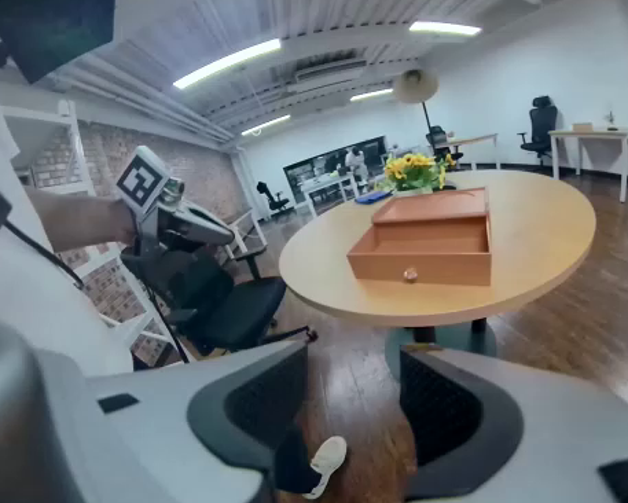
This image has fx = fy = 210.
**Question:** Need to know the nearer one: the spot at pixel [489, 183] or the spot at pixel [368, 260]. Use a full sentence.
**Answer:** Checking the spot at pixel [489, 183] against the spot at pixel [368, 260], the one with less depth is the spot at pixel [368, 260].

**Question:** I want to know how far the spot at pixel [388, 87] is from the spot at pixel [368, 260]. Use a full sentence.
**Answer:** The straight-line distance between the spot at pixel [388, 87] and the spot at pixel [368, 260] is 5816 mm.

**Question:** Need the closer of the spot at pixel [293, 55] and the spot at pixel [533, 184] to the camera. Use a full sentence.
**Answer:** Of the spot at pixel [293, 55] and the spot at pixel [533, 184], the shallower in depth is the spot at pixel [533, 184].

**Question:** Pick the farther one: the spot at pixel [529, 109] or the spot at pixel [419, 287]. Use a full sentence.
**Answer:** Seen from the camera, of the spot at pixel [529, 109] and the spot at pixel [419, 287] the further one is the spot at pixel [529, 109].

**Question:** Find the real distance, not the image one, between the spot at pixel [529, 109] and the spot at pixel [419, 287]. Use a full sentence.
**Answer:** Measured point to point, the spot at pixel [529, 109] and the spot at pixel [419, 287] are 4270 mm apart.

